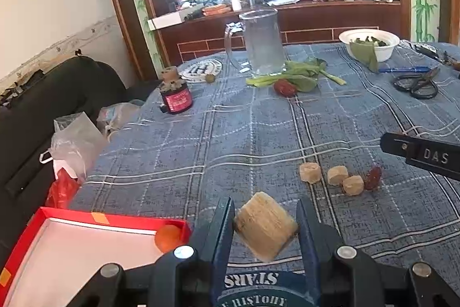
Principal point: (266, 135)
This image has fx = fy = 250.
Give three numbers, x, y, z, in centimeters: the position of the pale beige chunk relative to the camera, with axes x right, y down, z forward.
(0.0, 3.7, 10.6)
